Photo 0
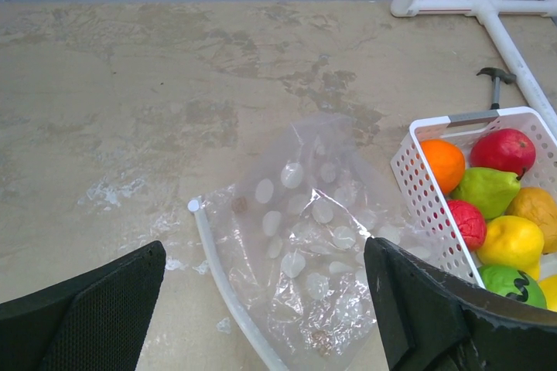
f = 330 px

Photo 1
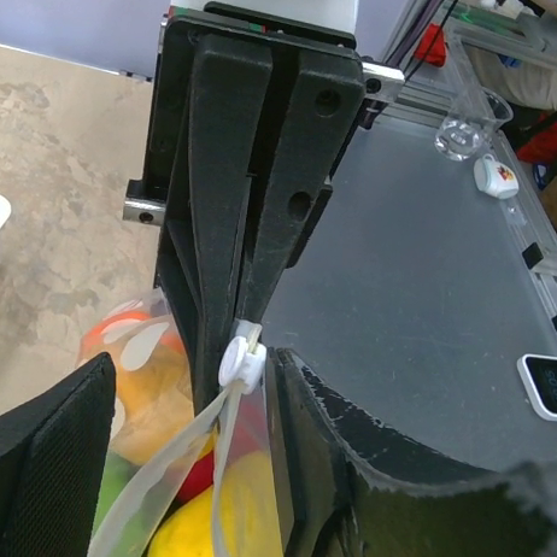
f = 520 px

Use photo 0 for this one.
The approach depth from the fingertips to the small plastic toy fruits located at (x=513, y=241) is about 13 centimetres.
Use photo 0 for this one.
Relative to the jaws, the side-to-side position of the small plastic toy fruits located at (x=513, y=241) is 28 centimetres right.
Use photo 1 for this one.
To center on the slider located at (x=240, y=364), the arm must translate right.
